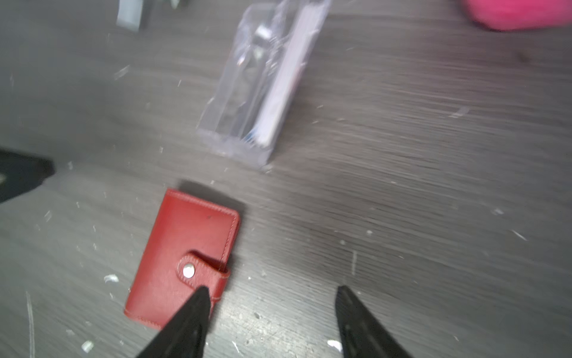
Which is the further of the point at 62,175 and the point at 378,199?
the point at 62,175

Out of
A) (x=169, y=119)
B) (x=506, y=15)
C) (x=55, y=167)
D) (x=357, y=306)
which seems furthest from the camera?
(x=55, y=167)

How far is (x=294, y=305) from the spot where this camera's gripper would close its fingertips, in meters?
0.076

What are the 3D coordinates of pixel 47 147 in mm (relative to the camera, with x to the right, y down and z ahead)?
(-276, -39, 242)

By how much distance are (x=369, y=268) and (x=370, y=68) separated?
15.5 centimetres

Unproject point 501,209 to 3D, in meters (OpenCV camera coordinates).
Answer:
(0.157, 0.018, 0.138)

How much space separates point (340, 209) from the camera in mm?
160

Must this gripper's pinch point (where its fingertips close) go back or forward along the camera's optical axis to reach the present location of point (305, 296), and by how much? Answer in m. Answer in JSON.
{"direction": "forward", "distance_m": 0.061}

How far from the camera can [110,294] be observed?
0.192m

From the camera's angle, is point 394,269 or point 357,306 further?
point 394,269

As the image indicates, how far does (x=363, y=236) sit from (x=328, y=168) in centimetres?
5.7

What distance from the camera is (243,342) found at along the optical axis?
0.160 m

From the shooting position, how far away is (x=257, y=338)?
158 millimetres

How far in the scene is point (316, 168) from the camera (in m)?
0.170

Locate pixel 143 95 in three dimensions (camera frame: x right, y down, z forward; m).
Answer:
(-0.146, -0.089, 0.223)

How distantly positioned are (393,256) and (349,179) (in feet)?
0.201

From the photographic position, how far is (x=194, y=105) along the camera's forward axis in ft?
0.676

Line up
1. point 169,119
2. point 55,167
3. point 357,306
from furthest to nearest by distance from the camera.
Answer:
1. point 55,167
2. point 169,119
3. point 357,306

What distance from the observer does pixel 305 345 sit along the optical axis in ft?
0.490

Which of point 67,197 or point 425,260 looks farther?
point 67,197

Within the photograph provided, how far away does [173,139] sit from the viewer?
205 millimetres

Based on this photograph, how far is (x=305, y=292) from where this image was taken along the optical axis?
0.156 metres

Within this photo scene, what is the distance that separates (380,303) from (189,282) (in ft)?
0.478

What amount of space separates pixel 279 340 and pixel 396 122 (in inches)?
7.31

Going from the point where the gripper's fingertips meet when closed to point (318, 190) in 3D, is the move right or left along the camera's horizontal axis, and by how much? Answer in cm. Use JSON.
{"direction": "right", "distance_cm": 3.7}

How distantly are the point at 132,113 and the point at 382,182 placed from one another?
262 millimetres

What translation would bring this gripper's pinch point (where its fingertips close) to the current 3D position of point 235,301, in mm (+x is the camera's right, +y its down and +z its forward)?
(-31, 43, 72)
